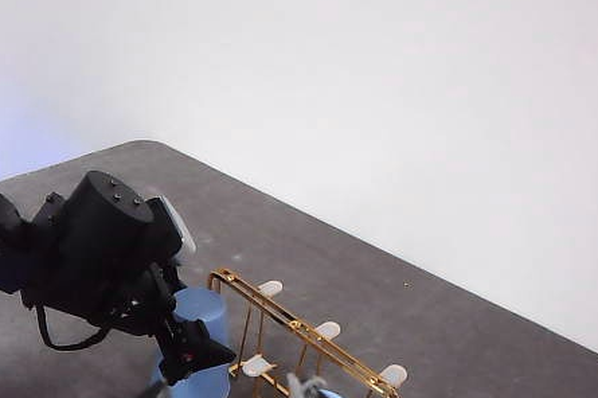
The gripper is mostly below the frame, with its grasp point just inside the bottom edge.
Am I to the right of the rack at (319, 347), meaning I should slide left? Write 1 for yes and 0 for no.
0
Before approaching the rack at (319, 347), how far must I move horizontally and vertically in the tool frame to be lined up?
right: 2.7 inches and down: 7.1 inches
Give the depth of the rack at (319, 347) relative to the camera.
21.2 inches
